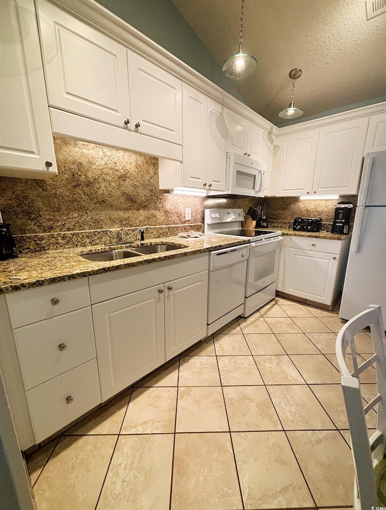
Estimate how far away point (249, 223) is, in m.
2.928
